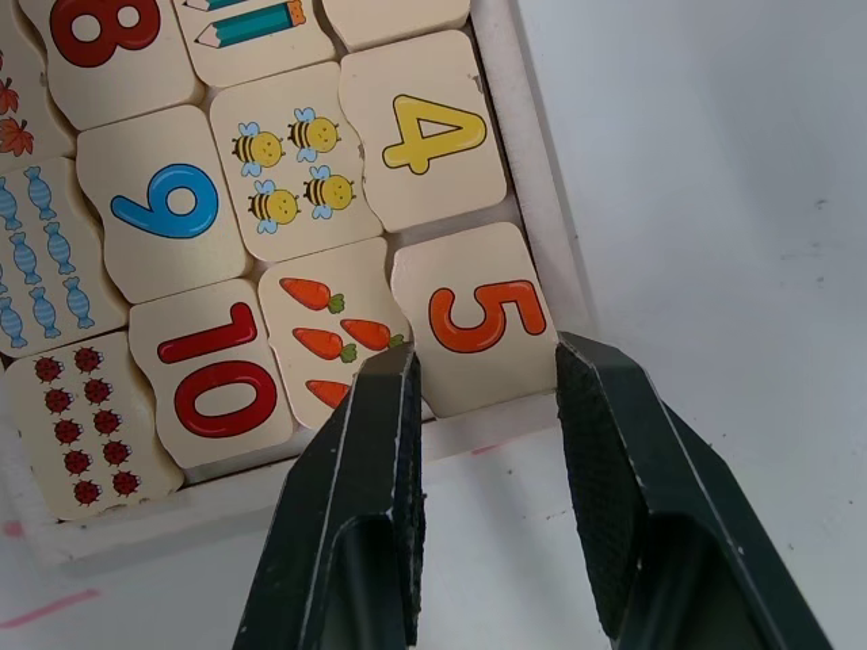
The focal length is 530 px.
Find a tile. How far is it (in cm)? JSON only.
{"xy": [287, 141], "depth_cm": 10.5}
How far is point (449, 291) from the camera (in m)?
0.108
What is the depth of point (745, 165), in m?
0.109
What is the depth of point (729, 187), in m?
0.110
